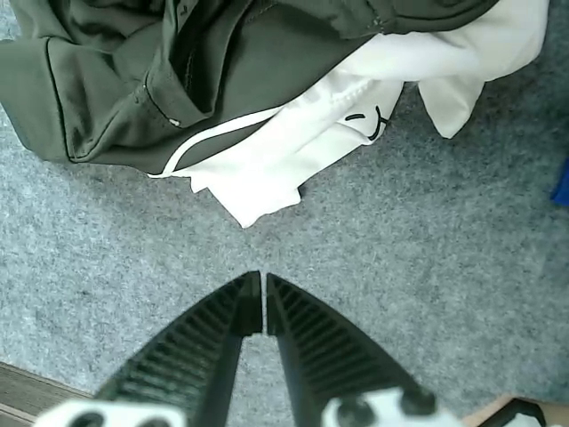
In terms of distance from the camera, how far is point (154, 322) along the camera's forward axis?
0.27 meters

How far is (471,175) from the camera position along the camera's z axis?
212mm

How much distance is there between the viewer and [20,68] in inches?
8.00

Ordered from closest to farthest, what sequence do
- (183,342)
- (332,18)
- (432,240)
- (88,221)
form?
(183,342), (332,18), (432,240), (88,221)

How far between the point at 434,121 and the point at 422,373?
14.4cm

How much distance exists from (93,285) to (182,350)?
21.0 centimetres

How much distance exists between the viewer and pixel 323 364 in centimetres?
9.3

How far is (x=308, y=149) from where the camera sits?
21.4cm

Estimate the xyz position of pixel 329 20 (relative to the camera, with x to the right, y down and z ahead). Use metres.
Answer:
(0.018, -0.076, 0.157)

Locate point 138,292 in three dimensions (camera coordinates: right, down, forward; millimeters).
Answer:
(-97, 52, 271)

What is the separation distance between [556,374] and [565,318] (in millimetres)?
32

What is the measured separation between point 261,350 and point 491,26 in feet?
0.70

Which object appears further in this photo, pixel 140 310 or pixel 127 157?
pixel 140 310

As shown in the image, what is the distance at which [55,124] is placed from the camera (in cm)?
19.7

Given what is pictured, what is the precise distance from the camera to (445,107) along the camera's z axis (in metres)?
0.20

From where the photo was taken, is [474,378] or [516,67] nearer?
[516,67]

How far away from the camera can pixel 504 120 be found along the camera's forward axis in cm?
20.4

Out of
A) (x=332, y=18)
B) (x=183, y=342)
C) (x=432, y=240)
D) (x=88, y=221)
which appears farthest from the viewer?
(x=88, y=221)

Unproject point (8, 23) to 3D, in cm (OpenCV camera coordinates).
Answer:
(-17.9, -12.4, 25.9)

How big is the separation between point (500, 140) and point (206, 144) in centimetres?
14.9

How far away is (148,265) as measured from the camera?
0.27 metres

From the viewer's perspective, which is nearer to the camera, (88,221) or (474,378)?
(474,378)

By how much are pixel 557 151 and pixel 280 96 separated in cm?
14.1
